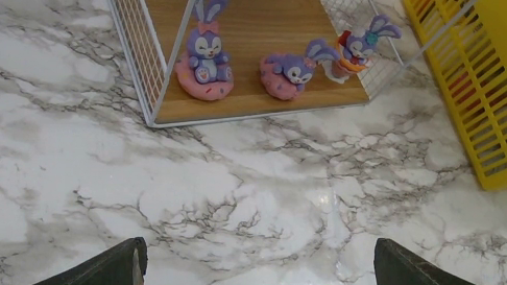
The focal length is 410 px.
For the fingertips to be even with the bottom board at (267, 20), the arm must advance 0.419 m.
